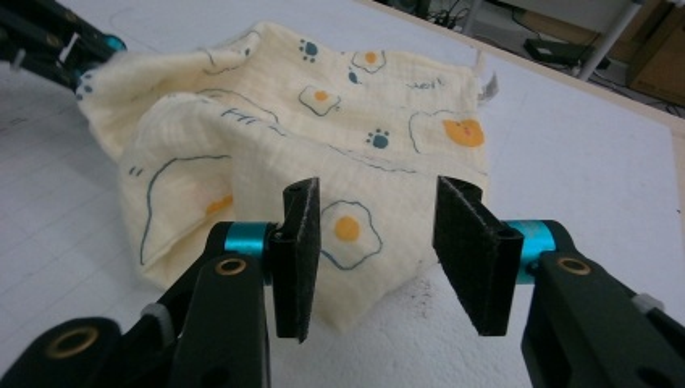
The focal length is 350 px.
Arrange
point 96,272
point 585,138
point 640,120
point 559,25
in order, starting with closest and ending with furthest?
1. point 96,272
2. point 585,138
3. point 640,120
4. point 559,25

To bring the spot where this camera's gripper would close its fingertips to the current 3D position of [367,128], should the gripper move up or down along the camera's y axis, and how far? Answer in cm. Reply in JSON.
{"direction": "up", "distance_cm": 5.2}

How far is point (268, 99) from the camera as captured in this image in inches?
9.37

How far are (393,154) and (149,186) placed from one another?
0.146m

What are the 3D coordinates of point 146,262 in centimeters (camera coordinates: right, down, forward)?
(-8.1, 2.9, 14.4)

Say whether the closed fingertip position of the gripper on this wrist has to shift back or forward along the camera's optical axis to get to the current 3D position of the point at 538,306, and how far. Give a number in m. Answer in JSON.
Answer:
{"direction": "back", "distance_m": 0.042}

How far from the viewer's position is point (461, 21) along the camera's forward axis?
2.028 meters

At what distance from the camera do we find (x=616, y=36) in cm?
147.1

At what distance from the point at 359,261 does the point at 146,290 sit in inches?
3.69

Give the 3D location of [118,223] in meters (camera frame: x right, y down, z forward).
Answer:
(-0.112, 0.015, 0.174)

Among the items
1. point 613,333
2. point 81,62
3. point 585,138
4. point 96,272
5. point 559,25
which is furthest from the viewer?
point 559,25

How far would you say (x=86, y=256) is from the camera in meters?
0.161

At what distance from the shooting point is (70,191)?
18.3 cm

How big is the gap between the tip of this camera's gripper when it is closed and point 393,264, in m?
0.057

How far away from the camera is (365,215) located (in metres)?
0.160

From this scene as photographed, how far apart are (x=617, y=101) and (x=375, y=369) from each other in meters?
0.363

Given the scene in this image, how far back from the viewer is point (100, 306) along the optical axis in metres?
0.147

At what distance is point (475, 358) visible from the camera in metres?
0.154

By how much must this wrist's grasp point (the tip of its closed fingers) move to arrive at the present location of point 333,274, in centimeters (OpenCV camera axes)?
(-1.3, 2.8, 4.0)

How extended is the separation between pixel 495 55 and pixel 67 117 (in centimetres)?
37.5

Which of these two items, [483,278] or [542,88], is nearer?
[483,278]

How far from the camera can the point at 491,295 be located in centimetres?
7.4

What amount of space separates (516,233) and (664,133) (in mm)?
345

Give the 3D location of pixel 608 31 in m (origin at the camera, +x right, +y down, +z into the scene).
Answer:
(1.129, -0.687, 1.479)

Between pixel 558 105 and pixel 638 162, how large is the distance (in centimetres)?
7.7

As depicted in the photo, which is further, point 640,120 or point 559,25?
point 559,25

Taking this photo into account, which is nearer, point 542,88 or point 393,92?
point 393,92
